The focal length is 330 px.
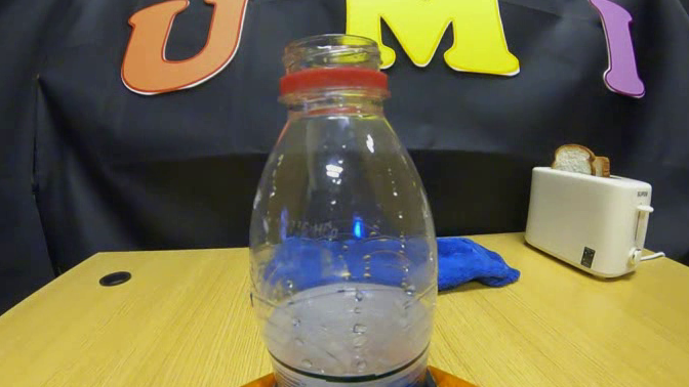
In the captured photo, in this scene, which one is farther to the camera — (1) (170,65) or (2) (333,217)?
(1) (170,65)

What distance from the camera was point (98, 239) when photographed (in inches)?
21.39

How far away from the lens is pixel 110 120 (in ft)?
1.681

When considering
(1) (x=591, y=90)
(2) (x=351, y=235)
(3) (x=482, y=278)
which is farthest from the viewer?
(1) (x=591, y=90)

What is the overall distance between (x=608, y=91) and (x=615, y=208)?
0.397m

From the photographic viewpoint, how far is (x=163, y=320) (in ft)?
0.913

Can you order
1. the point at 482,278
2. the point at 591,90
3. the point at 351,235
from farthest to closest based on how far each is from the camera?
1. the point at 591,90
2. the point at 482,278
3. the point at 351,235

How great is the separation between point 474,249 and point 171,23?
73.0 centimetres

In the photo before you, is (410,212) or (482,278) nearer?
(410,212)

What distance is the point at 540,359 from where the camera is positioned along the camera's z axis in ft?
0.654

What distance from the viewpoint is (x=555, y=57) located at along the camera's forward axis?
0.498 metres

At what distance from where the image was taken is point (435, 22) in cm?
51.4

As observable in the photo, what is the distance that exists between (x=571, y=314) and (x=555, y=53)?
1.809 feet

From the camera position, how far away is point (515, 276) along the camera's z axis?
357 mm

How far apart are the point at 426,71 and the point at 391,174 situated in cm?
51.7

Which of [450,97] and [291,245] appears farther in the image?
[450,97]

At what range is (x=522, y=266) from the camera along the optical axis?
40.7 centimetres

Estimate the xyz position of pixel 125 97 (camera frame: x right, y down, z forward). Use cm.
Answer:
(-42.4, -23.3, 51.5)

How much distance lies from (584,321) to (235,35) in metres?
0.716

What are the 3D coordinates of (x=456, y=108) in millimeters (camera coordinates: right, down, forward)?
(189, -173, 527)

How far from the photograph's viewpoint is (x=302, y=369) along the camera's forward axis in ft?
0.257

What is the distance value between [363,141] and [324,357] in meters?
0.065

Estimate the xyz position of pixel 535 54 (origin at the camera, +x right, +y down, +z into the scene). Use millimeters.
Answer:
(355, -323, 503)
